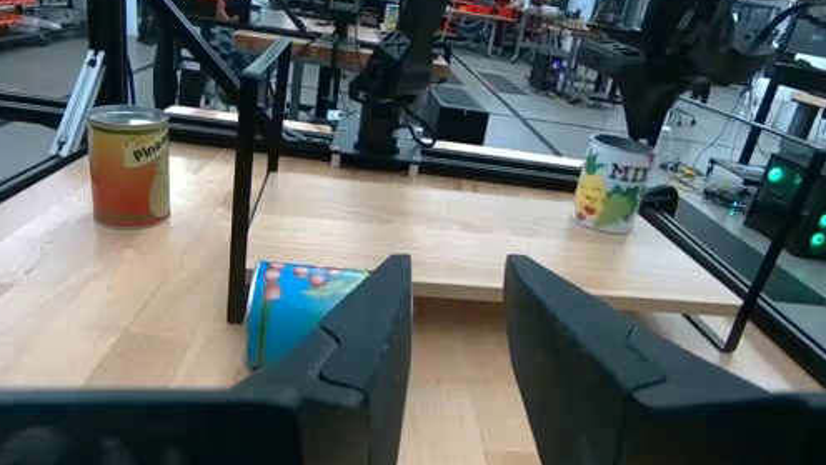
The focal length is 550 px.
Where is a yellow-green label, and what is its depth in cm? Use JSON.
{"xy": [615, 182], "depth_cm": 51.9}
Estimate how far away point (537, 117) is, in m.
3.386
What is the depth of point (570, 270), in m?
0.452
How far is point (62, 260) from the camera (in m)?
0.429
